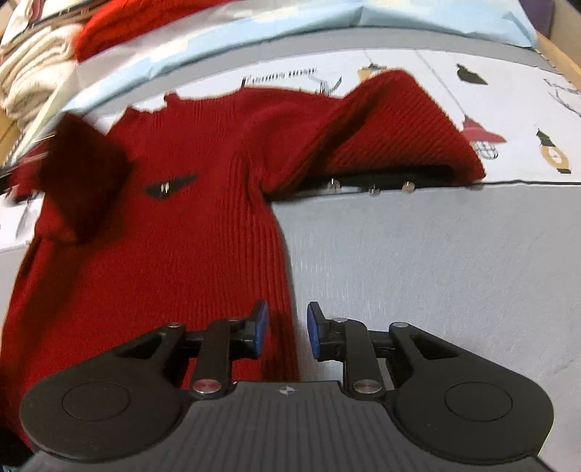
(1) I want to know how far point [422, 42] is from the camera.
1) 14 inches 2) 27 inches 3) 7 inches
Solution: 1)
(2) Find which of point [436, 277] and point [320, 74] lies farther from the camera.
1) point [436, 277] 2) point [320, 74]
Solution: 2)
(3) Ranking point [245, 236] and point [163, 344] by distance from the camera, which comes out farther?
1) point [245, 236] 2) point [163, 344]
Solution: 1)
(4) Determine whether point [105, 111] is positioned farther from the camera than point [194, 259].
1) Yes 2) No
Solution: 1)
